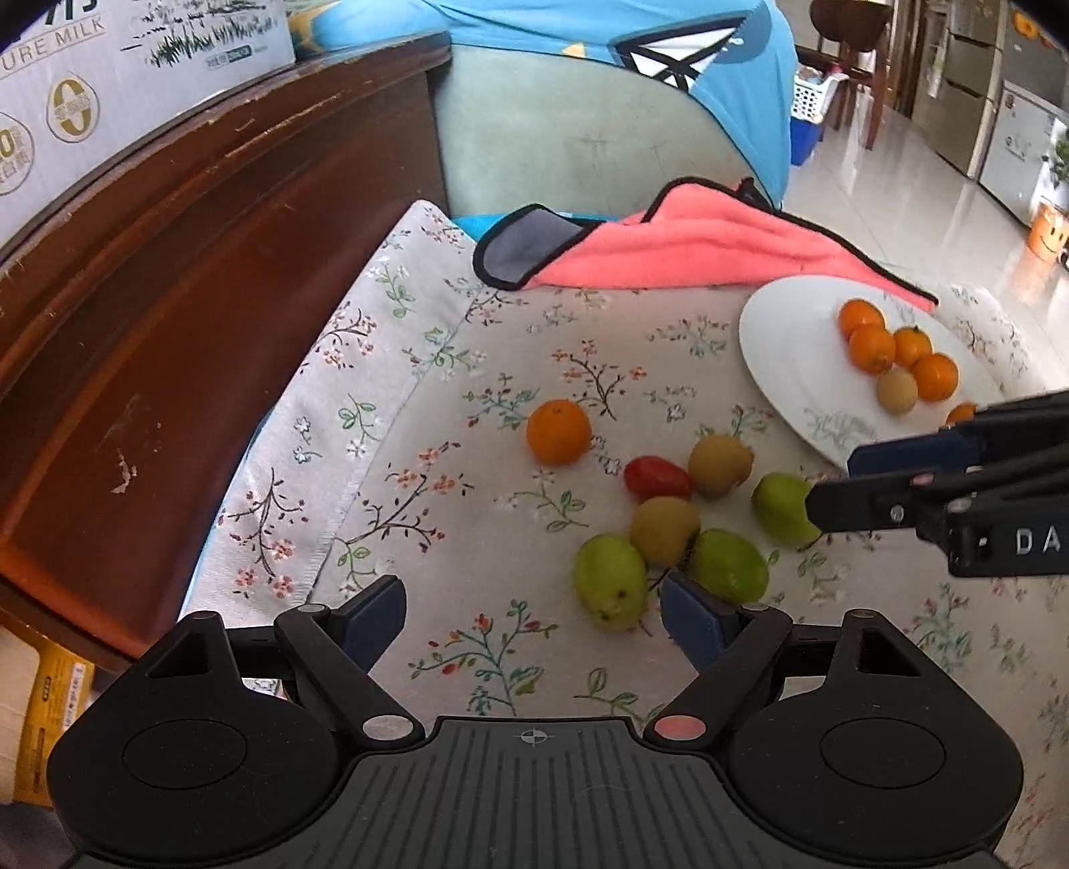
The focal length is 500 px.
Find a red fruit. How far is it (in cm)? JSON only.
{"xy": [657, 476], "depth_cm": 20.6}
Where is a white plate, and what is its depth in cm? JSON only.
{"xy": [782, 335], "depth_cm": 27.3}
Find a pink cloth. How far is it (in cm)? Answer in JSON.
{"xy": [689, 251], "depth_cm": 31.3}
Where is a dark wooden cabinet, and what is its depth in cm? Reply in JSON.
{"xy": [168, 268], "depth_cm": 14.8}
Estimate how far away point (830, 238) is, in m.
0.314
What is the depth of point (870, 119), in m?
1.545
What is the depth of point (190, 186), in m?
0.134
